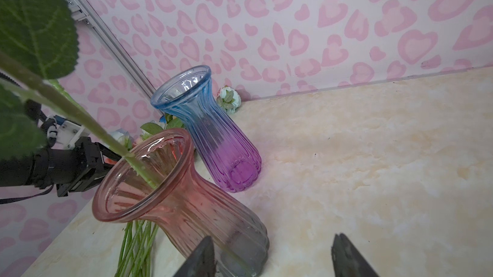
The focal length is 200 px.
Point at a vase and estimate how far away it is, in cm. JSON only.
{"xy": [182, 98], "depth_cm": 27.9}
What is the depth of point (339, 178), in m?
0.36
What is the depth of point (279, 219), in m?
0.34
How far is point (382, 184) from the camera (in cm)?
32.3
